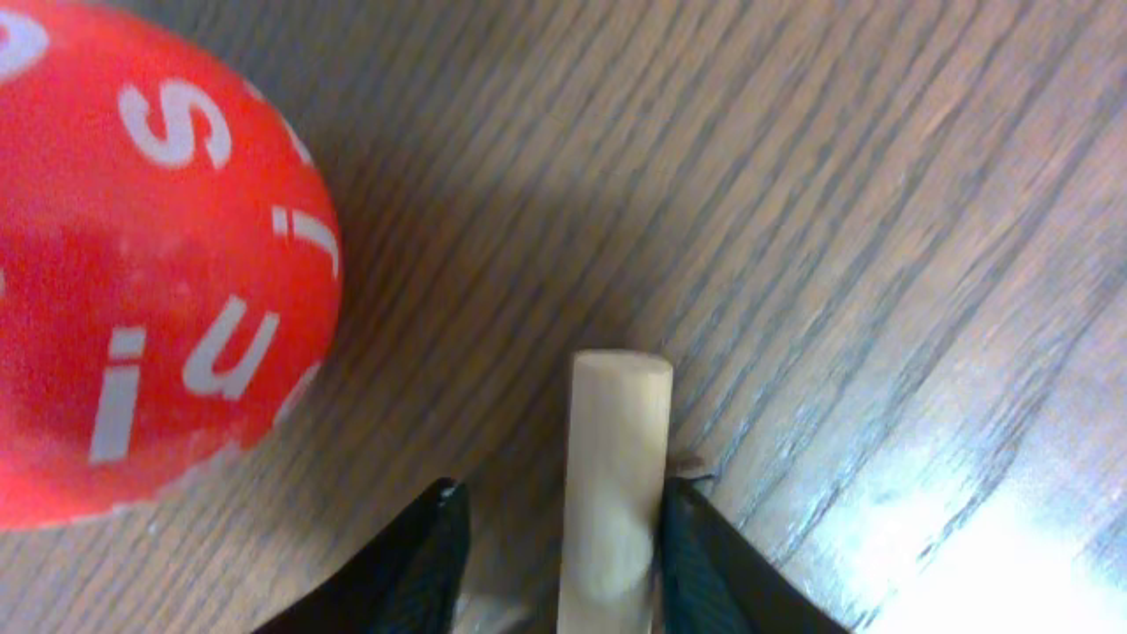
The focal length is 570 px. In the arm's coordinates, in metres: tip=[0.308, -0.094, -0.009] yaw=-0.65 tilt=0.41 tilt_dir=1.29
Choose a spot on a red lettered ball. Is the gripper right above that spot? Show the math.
Red lettered ball: pixel (169, 236)
Spot straight below the gripper: (556, 524)
Offset right in the image ≈ -0.031 m
Offset up in the image ≈ 0.044 m
Image right, in the arm's axes = (cos(yaw), sin(yaw)) = (cos(-0.65), sin(-0.65)) = (0.796, -0.605)
Image up, in the arm's axes = (-sin(yaw), cos(yaw)) = (0.605, 0.796)
Move = offset right × image right + offset up × image up = -0.031 × (0.796, -0.605) + 0.044 × (0.605, 0.796) = (0.002, 0.054) m
Goal = tip + move = (0.308, -0.094) + (0.002, 0.054) = (0.310, -0.040) m
Length of the move = √(0.002² + 0.054²) = 0.054 m
Lined up (within 0.02 m)? 0.054 ≥ 0.02, so no
